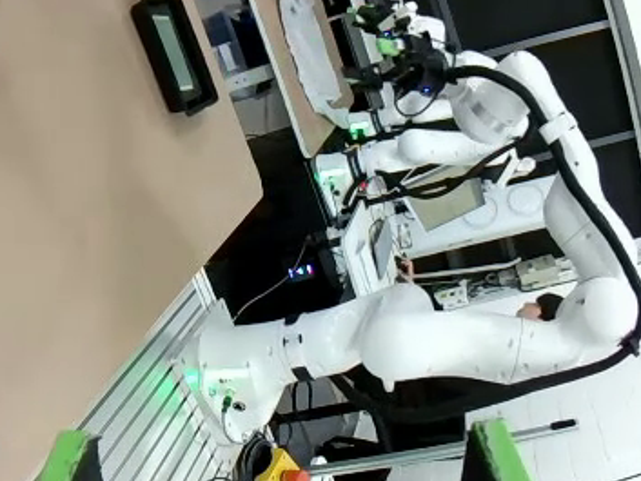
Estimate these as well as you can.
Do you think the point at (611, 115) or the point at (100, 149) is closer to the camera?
The point at (100, 149)
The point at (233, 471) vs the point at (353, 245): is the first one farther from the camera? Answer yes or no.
No
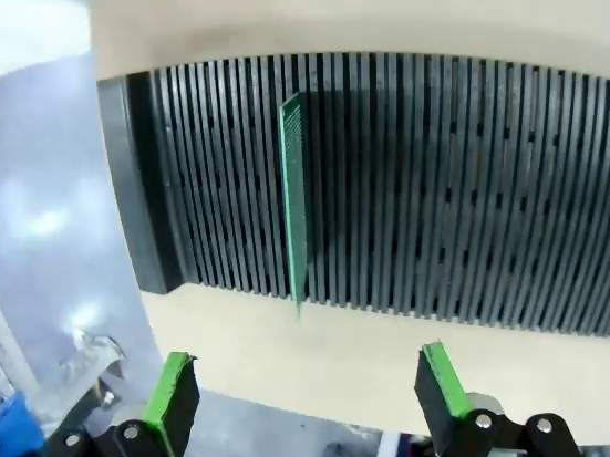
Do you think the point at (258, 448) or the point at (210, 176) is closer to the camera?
The point at (210, 176)
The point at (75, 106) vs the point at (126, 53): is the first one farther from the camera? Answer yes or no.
Yes
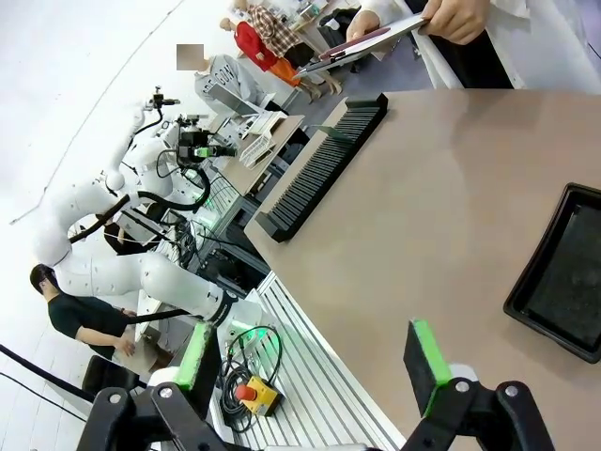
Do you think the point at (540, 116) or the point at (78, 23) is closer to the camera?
The point at (540, 116)
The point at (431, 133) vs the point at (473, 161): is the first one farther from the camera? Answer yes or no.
Yes
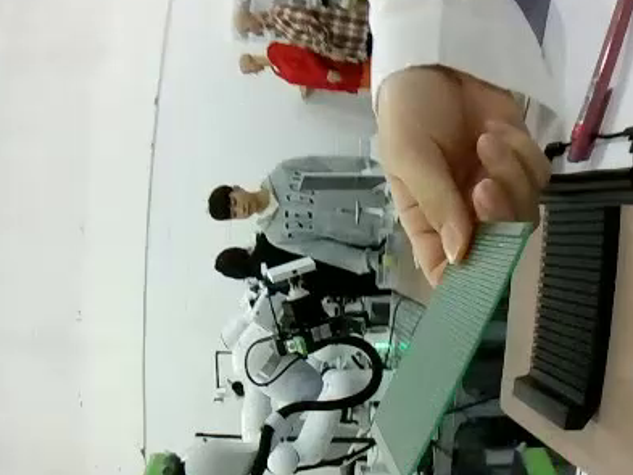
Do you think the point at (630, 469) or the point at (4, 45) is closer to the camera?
The point at (630, 469)
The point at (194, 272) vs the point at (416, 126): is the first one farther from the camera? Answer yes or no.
Yes
